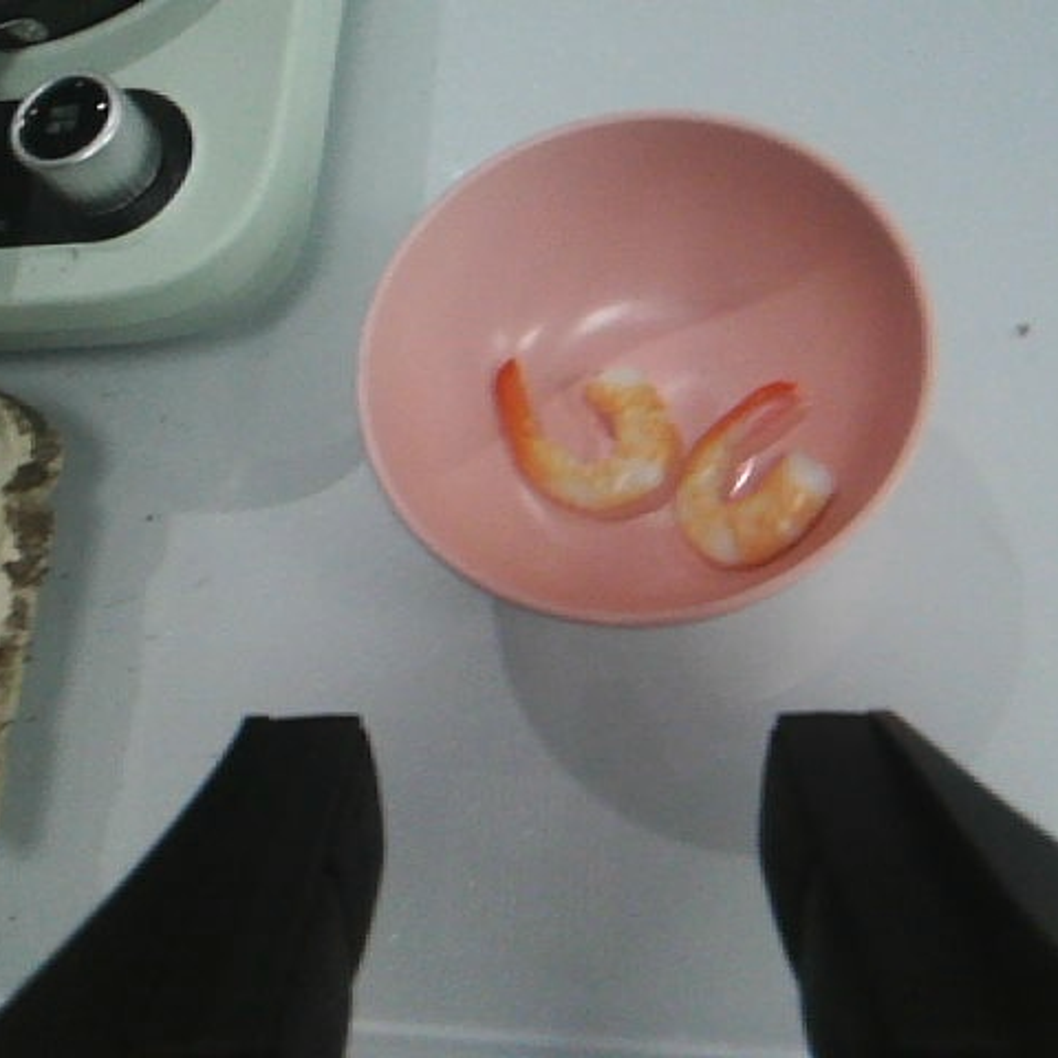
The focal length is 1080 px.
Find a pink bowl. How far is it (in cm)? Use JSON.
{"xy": [686, 247], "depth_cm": 30.3}
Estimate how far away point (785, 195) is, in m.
0.279
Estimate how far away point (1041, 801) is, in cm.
25.7
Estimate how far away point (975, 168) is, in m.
0.322
